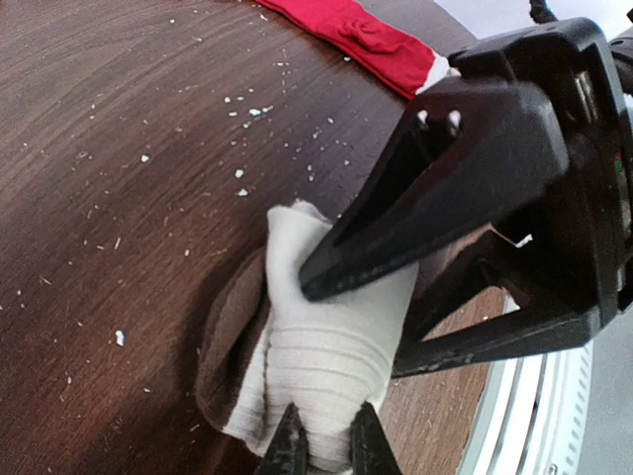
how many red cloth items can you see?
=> One
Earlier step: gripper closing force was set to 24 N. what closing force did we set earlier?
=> 24 N
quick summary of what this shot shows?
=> Black grippers are at a whitish ribbed piece of fabric that looks like a sock, on a dark wood-grain surface scattered with pale flecks, with a red cloth item behind.
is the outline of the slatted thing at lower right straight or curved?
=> Curved
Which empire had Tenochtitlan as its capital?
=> Tenochtitlan was the capital of the Aztec Empire.
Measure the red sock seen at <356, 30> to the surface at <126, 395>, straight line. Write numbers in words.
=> twenty-six centimetres
